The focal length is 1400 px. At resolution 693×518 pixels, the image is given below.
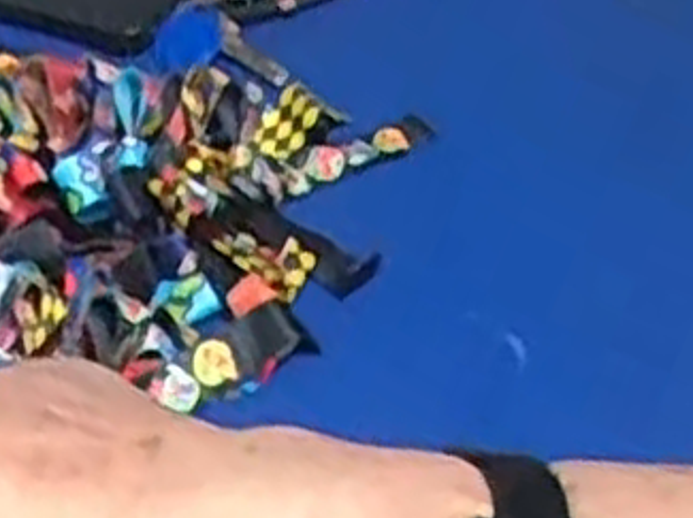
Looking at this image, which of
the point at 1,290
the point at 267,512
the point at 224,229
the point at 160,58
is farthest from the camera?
the point at 160,58

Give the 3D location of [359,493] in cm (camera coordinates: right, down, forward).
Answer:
(0.3, 5.7, 34.3)

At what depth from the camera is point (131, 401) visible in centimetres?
37.4

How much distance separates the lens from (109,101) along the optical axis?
1.880 feet

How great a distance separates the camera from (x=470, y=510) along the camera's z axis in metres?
0.346

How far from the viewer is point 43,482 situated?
33.8 centimetres

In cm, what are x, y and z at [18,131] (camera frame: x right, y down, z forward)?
(-13.3, -5.2, 57.4)

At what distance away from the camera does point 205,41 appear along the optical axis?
66.2 cm

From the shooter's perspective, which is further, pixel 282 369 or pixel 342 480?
pixel 282 369

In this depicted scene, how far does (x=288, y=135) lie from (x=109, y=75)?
0.258ft

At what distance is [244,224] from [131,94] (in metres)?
0.073

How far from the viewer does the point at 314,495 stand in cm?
33.8

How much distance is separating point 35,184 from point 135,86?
71mm

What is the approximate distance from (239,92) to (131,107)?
45 millimetres

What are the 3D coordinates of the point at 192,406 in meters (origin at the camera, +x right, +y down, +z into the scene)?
(-0.053, 0.051, 0.492)

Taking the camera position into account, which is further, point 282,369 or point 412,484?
point 282,369

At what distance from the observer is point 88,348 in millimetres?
490

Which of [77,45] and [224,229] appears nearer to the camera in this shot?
[224,229]

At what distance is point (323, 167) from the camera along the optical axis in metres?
0.590

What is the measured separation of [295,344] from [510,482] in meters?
0.161

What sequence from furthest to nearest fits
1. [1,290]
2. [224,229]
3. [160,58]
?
[160,58]
[224,229]
[1,290]

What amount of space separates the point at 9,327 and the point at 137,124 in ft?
0.397

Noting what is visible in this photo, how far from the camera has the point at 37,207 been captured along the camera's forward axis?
526mm
